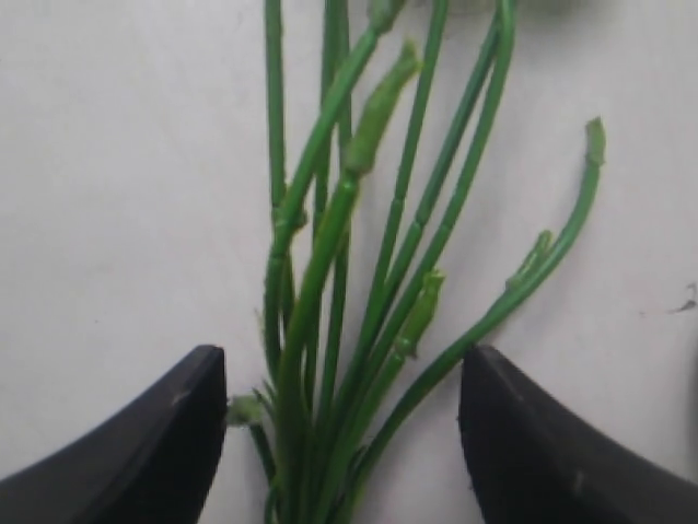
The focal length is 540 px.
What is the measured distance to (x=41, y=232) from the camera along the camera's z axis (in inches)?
5.90

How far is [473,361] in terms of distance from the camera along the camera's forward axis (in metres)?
0.110

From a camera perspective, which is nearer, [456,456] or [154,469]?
[154,469]

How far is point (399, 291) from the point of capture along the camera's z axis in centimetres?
14.7

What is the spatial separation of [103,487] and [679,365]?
152mm

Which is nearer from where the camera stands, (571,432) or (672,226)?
(571,432)

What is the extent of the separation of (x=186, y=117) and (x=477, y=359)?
98mm

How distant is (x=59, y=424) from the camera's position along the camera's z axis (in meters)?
0.158

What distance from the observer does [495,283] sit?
0.499 feet

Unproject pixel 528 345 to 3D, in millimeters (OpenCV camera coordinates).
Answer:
(51, 23, 154)

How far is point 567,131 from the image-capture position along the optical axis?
0.146 meters

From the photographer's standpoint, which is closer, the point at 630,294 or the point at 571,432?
the point at 571,432

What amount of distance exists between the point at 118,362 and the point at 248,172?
6.5 centimetres

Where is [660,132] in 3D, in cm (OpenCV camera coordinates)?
(8.4, -3.5, 14.6)

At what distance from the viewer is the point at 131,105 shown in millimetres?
145

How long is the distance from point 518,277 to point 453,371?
32 mm

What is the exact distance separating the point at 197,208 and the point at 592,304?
0.113m

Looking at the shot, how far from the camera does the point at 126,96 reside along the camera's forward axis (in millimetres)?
145

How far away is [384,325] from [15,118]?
0.373 ft

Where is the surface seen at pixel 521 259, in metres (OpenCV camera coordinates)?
(0.048, -0.001, 0.151)

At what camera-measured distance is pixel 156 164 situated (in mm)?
147
